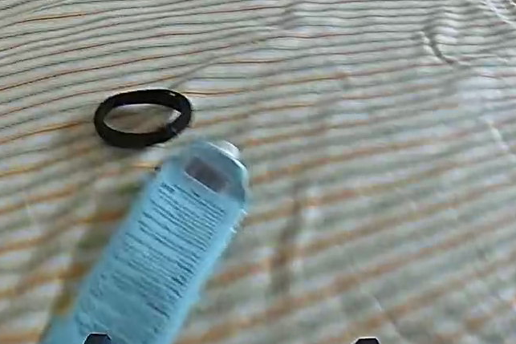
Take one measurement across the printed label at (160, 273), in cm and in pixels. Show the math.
Real size ≈ 3.0 cm
Endpoints: (111, 244), (188, 290)
Size in pixels = √((188 − 111)² + (290 − 244)²) = 90 px
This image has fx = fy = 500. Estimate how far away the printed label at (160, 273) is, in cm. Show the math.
Distance from the camera = focal length × real size ÷ size in pixels = 500 × 3.0 ÷ 90 = 16.7 cm
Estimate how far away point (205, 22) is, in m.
0.259
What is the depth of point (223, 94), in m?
0.225
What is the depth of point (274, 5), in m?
0.280
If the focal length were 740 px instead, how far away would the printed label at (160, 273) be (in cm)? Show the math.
Distance from the camera = focal length × real size ÷ size in pixels = 740 × 3.0 ÷ 90 = 24.7 cm
